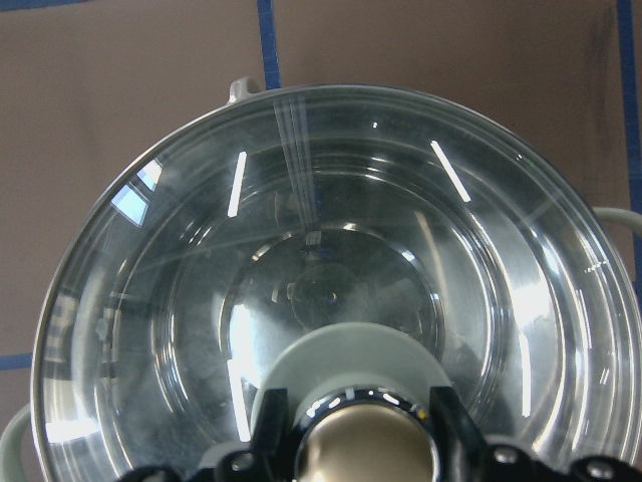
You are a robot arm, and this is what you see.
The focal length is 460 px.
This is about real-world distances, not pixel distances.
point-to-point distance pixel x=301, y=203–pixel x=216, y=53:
14 cm
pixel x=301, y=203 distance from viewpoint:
23 cm
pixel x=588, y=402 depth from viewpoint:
19 cm
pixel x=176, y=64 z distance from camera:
30 cm
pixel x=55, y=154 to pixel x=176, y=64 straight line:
10 cm
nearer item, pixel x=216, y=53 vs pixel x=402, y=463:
Pixel x=402, y=463
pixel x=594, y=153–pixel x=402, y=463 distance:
28 cm
